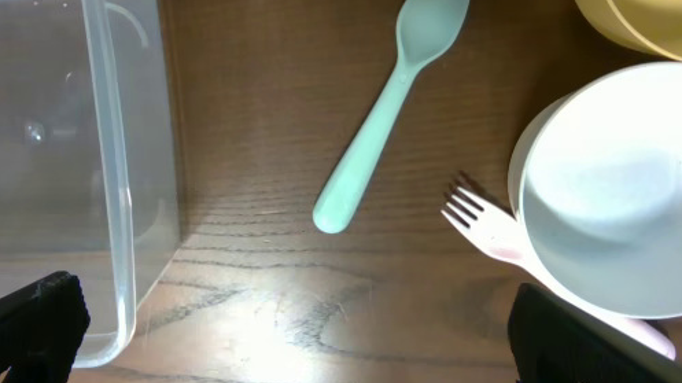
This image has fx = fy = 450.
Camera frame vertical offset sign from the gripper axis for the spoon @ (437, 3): up
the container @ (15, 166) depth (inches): 11
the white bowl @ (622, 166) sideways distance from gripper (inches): 7 right
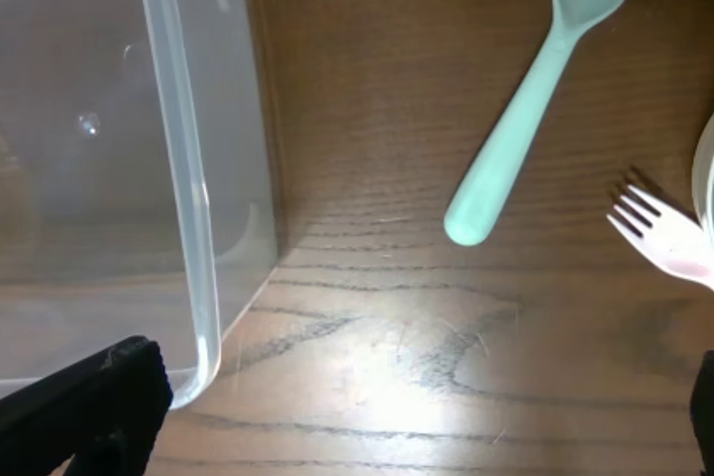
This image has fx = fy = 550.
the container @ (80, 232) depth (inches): 11
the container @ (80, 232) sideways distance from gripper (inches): 7 left
